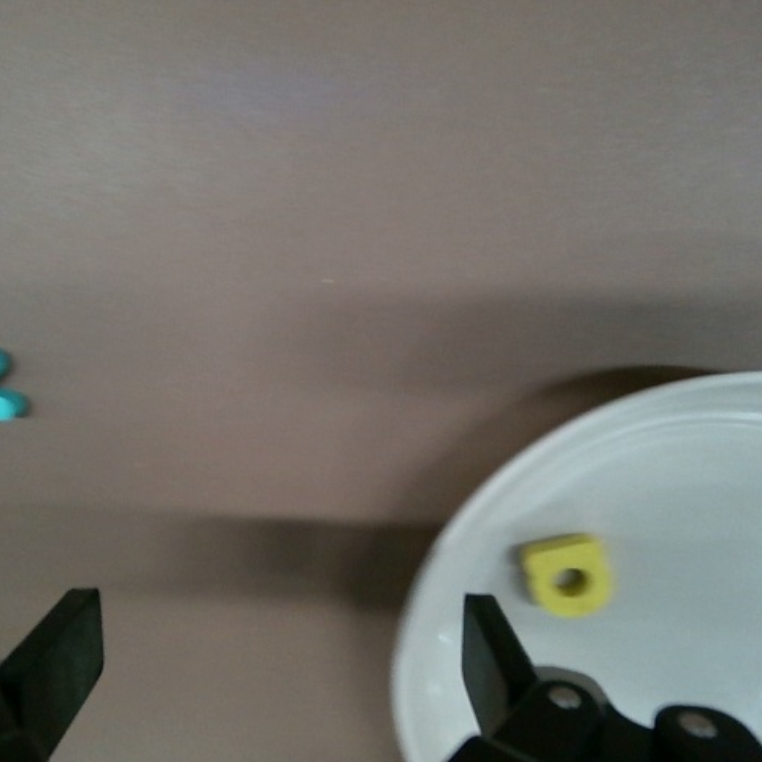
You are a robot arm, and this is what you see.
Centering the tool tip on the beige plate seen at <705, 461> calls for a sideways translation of 13 centimetres to the right.
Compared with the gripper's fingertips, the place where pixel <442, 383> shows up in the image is higher.
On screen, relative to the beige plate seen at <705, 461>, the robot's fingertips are lower.
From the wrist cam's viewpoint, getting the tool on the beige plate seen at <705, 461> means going up.
